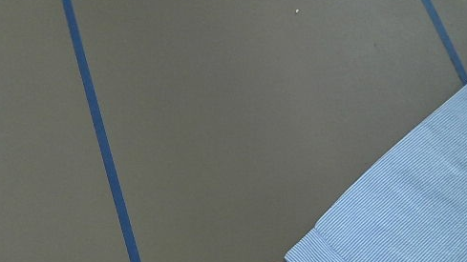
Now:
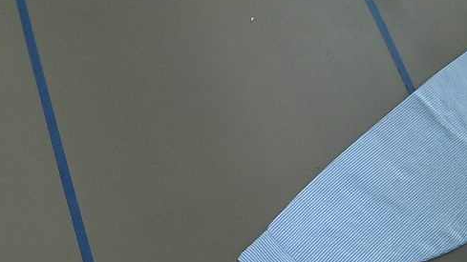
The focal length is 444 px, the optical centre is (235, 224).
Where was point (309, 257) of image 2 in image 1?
[359, 256]
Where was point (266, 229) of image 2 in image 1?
[313, 226]
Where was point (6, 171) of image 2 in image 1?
[54, 170]
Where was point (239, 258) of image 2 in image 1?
[285, 257]
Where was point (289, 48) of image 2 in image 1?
[336, 39]
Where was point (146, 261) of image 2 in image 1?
[192, 259]
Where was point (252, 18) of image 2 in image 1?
[297, 10]
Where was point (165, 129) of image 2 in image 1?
[210, 125]
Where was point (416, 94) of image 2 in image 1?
out of view
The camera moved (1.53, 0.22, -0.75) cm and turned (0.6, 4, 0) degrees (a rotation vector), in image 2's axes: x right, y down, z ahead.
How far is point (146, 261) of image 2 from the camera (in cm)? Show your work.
Match in image 1: (192, 259)
Lens distortion: small
Corrected for the turn = (192, 259) rotated by (-0.6, -4, 0) degrees = (160, 264)
Parallax in x = 160 − 146 = 14 px
Pixels from centre = 160 − 235 = -75 px
Depth = (focal length × move right − pixels from centre × move ahead) ÷ parallax = (444 × 1.53 − (-75) × (-0.75)) ÷ 14 = (679.32 − 56.25) ÷ 14 = 623.07 ÷ 14 = 44.5 cm
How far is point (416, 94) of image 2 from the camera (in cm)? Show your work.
Match in image 1: out of view, so can't triangulate
Depth ≈ 51.2 cm
